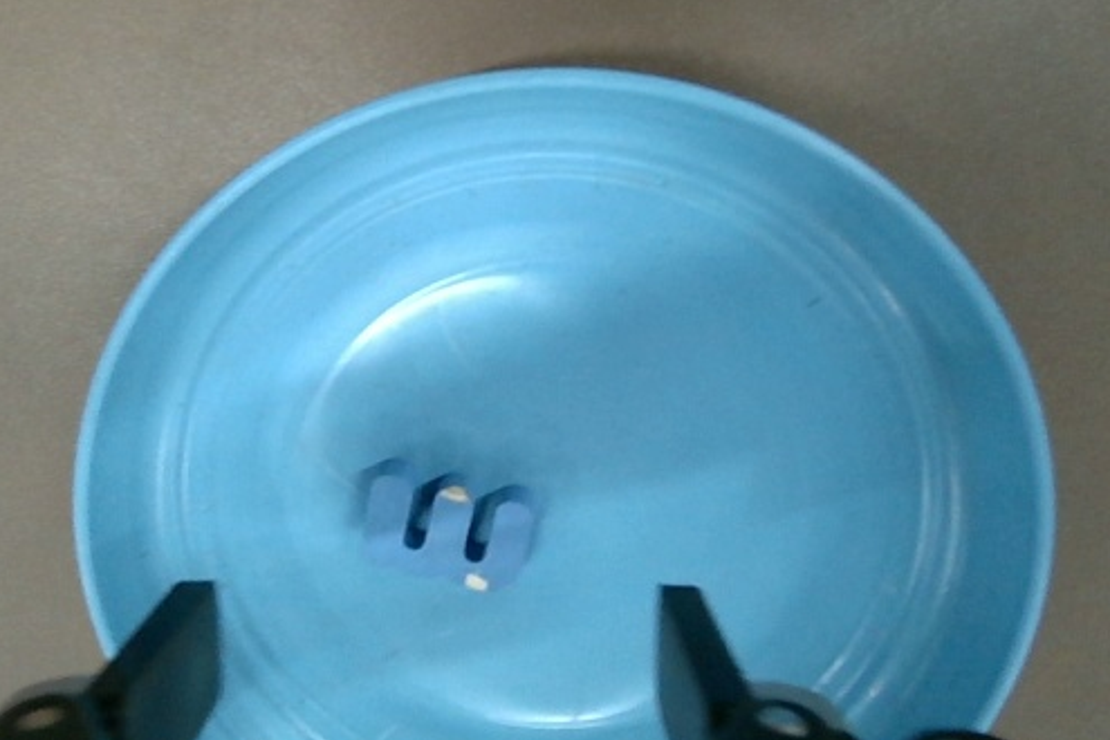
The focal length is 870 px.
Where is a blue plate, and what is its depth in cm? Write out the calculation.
Position in the image: (707, 328)
Endpoints: (87, 596), (1003, 316)
Size in the image = √((1003 - 87)² + (596 - 316)²) = 958 px
Actual size ≈ 19.1 cm
Distance from the camera = focal length × actual size / size in the image = 870 × 19.1 / 958 = 17.3 cm
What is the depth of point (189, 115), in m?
0.184
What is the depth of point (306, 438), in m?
0.197
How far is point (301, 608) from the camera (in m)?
0.207
